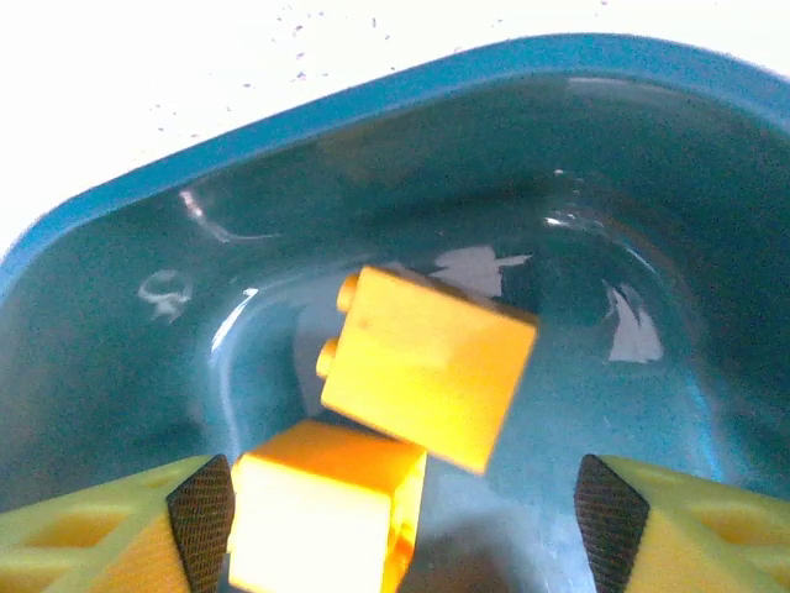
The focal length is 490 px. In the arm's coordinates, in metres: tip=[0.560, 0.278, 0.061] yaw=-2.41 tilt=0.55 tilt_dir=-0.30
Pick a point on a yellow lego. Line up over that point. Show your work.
Yellow lego: pixel (424, 365)
Going straight down, the gripper lands at: (416, 466)
Error right in the image ≈ 0.002 m
Error up in the image ≈ 0.021 m
Image right, in the arm's axes = (cos(yaw), sin(yaw)) = (cos(-2.41), sin(-2.41)) = (-0.744, -0.668)
Image up, in the arm's axes = (-sin(yaw), cos(yaw)) = (0.668, -0.744)
Move = error right × image right + error up × image up = 0.002 × (-0.744, -0.668) + 0.021 × (0.668, -0.744) = (0.013, -0.017) m
Target = tip + move = (0.560, 0.278) + (0.013, -0.017) = (0.573, 0.261) m
Distance to move = √(0.013² + (-0.017)²) = 0.021 m
Lined up already (within 0.02 m)? 0.021 ≥ 0.02, so no
